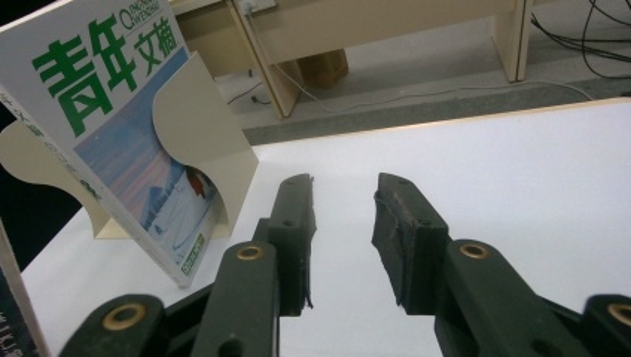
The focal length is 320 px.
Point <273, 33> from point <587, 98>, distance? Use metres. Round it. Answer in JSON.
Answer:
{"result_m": 1.38}
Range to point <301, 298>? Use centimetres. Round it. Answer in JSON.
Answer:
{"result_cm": 8}
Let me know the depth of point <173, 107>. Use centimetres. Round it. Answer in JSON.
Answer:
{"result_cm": 31}
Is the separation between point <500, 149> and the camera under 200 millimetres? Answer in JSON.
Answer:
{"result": false}
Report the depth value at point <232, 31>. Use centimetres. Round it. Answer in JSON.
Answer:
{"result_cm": 159}
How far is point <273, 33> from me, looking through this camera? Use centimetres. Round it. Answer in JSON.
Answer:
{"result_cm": 156}
